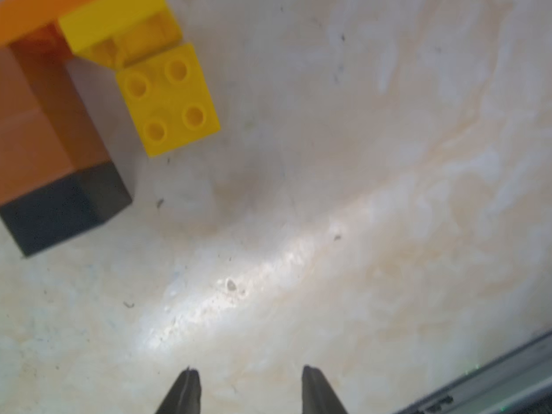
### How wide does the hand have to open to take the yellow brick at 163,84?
about 30 mm

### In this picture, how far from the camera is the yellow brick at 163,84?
about 108 mm

